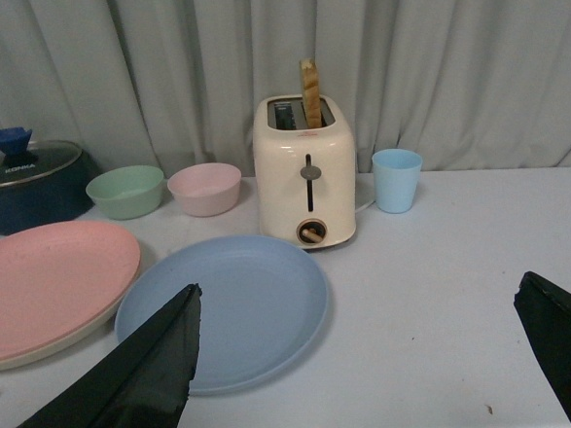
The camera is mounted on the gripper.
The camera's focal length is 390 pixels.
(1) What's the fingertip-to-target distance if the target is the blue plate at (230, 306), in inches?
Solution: 14.7 inches
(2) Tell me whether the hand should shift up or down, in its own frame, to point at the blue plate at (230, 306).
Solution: down
